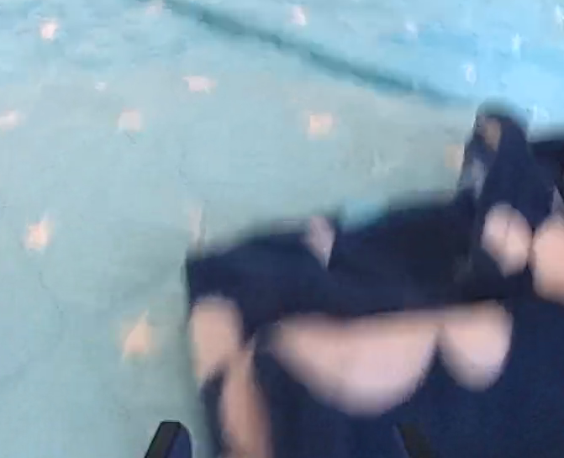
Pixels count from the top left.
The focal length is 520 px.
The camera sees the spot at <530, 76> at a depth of 0.555 m.
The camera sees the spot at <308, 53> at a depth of 0.516 m.
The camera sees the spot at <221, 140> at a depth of 0.316 m.
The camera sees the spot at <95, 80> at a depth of 0.458 m.
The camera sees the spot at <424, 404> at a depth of 0.148 m.
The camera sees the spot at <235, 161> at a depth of 0.299 m.
